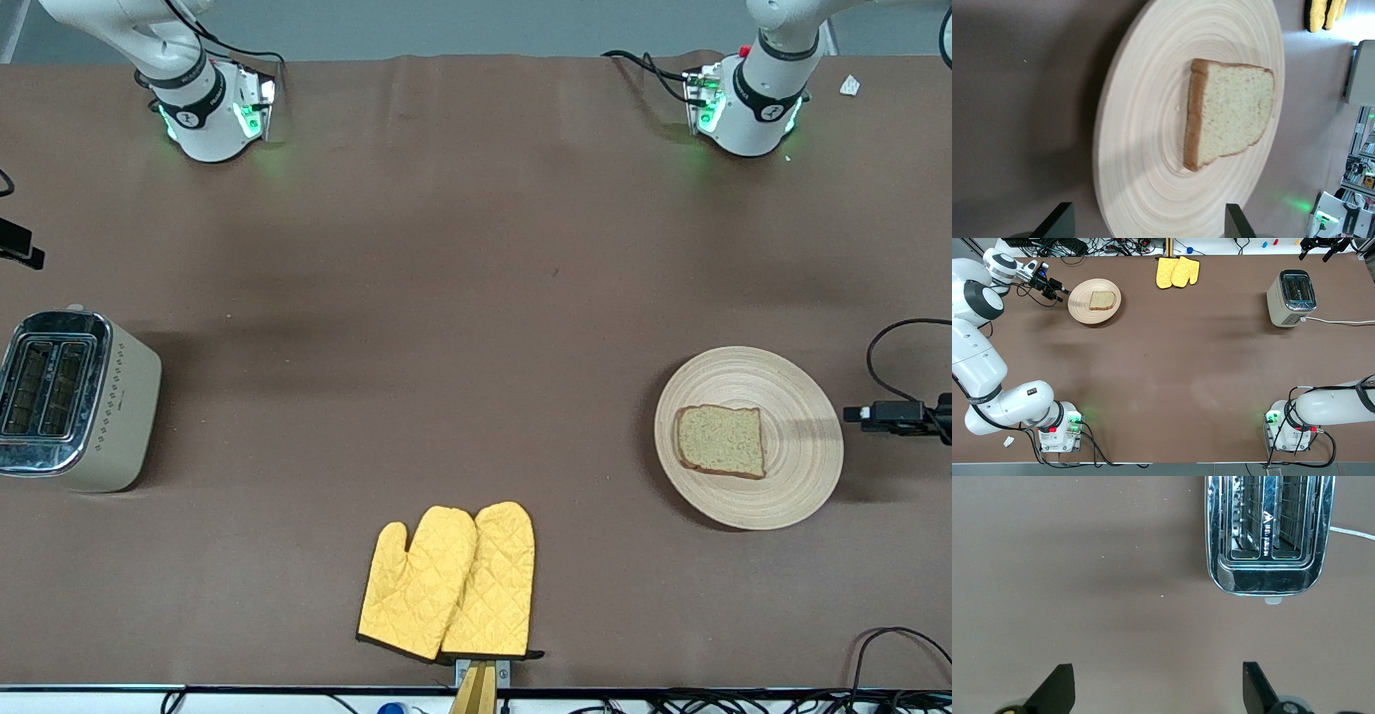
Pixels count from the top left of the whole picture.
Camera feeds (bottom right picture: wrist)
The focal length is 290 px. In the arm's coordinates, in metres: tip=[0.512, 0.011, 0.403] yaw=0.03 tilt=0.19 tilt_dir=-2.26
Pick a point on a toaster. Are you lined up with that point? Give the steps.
Toaster: pixel (1271, 495)
Going straight down, the gripper lands at: (1195, 542)
Offset right in the picture ≈ 0.102 m
Offset up in the picture ≈ 0.091 m
Picture right, in the arm's axes = (cos(yaw), sin(yaw)) = (cos(0.03), sin(0.03)) = (1.000, 0.030)
Picture up, in the arm's axes = (-sin(yaw), cos(yaw)) = (-0.030, 1.000)
Move = offset right · picture right + offset up · picture up = 0.102 · (1.000, 0.030) + 0.091 · (-0.030, 1.000) = (0.099, 0.094) m
Goal = tip + move = (0.512, 0.011) + (0.099, 0.094) = (0.611, 0.105) m
Distance to move = √(0.099² + 0.094²) = 0.137 m
Lined up (within 0.02 m)? 0.137 ≥ 0.02, so no
